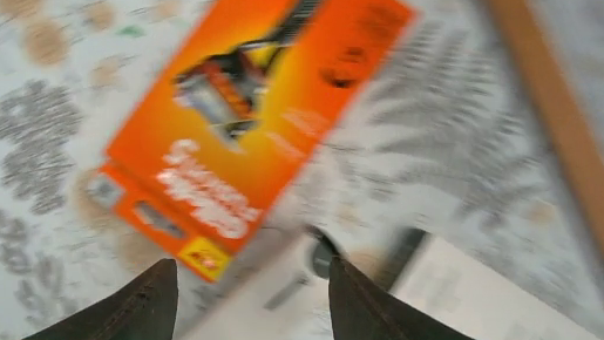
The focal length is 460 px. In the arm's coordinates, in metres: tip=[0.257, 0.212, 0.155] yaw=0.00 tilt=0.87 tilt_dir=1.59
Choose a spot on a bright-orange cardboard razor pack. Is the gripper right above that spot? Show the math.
Bright-orange cardboard razor pack: at (299, 29)
Where the gripper would land: (260, 240)
Offset right in the picture ≈ 0.022 m
Offset up in the picture ≈ 0.123 m
Picture right, in the arm's axes = (cos(yaw), sin(yaw)) = (cos(0.00), sin(0.00)) = (1.000, 0.000)
Picture up, in the arm's axes = (-sin(yaw), cos(yaw)) = (0.000, 1.000)
Move = offset right * picture right + offset up * picture up = 0.022 * (1.000, 0.000) + 0.123 * (0.000, 1.000) = (0.022, 0.123) m
New position = tip + move = (0.257, 0.212) + (0.022, 0.123) = (0.279, 0.335) m
Distance to move = sqrt(0.022^2 + 0.123^2) = 0.125 m
Lined up (within 0.02 m)? 0.125 >= 0.02, so no
